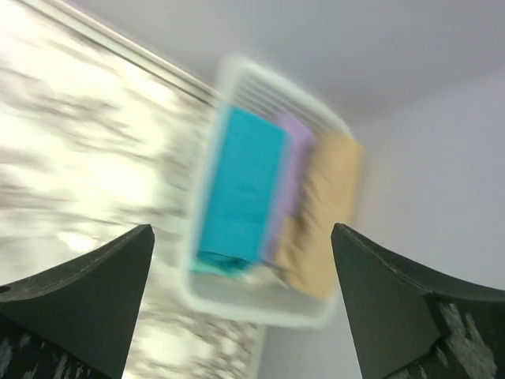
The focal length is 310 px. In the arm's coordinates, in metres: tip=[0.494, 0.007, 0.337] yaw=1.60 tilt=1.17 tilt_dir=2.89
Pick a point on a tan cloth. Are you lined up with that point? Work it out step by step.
Tan cloth: pixel (304, 253)
Spot straight below the gripper: (119, 249)
Error right in the picture ≈ 0.238 m
Error up in the picture ≈ -0.005 m
Picture right, in the arm's axes = (cos(yaw), sin(yaw)) = (cos(1.60), sin(1.60)) = (-0.029, 1.000)
Picture up, in the arm's axes = (-sin(yaw), cos(yaw)) = (-1.000, -0.029)
Move = error right × picture right + error up × picture up = 0.238 × (-0.029, 1.000) + (-0.005) × (-1.000, -0.029) = (-0.002, 0.238) m
New position = tip + move = (0.494, 0.007) + (-0.002, 0.238) = (0.492, 0.245) m
Length of the move = √((-0.002)² + 0.238²) = 0.238 m
Lined up (within 0.02 m)? 0.238 ≥ 0.02, so no
